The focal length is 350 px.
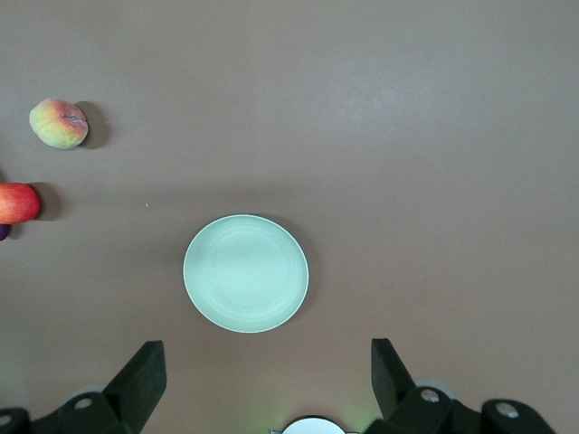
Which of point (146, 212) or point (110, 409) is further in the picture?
point (146, 212)

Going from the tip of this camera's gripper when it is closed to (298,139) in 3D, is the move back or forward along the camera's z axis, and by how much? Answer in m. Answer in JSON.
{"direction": "forward", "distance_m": 0.423}

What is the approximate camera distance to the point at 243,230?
61.9cm

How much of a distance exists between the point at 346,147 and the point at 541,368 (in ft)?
1.834

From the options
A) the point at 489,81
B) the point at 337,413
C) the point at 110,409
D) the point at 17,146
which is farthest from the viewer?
the point at 337,413

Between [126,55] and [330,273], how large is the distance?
19.97 inches

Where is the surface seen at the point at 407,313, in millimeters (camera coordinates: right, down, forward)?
(214, 176, 645)

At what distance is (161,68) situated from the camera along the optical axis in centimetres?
57.2

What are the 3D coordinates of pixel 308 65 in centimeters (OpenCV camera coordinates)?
(2.8, -24.5, 55.9)

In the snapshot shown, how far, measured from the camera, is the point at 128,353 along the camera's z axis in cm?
69.7

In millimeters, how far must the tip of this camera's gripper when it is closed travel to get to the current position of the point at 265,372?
581

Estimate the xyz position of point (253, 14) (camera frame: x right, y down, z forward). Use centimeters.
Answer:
(-6.0, -32.1, 54.6)

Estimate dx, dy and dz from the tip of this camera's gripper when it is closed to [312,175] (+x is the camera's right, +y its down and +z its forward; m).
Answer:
(0.046, -0.132, 0.435)

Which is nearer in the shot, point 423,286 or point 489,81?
point 489,81

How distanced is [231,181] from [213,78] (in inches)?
6.74

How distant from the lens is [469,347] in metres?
0.654

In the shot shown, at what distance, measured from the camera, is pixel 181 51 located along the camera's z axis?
0.565 metres

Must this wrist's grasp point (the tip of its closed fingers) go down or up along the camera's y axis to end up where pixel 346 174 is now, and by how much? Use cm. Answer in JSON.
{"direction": "up", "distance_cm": 13.5}

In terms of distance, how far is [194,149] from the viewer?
1.968 feet

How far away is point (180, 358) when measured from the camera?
27.32 inches

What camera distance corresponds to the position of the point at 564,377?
0.657 metres

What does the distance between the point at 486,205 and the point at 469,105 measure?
0.170m

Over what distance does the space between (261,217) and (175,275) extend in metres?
0.204

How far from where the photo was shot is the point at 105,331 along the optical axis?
0.689m

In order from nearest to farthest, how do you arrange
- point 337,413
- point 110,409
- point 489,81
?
point 110,409 < point 489,81 < point 337,413

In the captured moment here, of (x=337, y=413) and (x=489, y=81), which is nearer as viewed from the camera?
(x=489, y=81)

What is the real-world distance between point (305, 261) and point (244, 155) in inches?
8.27
